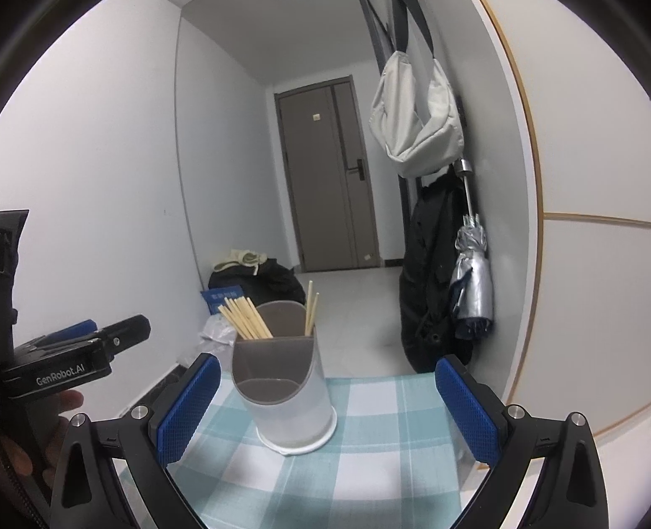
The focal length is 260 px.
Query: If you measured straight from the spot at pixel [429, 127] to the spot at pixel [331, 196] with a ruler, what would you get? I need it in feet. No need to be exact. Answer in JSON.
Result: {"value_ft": 7}
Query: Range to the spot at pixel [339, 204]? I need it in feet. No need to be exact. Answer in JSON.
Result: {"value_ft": 8}
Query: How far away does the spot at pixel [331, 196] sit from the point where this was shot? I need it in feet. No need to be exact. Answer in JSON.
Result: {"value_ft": 8}
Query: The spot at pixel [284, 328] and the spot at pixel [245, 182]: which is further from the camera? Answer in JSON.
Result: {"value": "spot at pixel [245, 182]"}
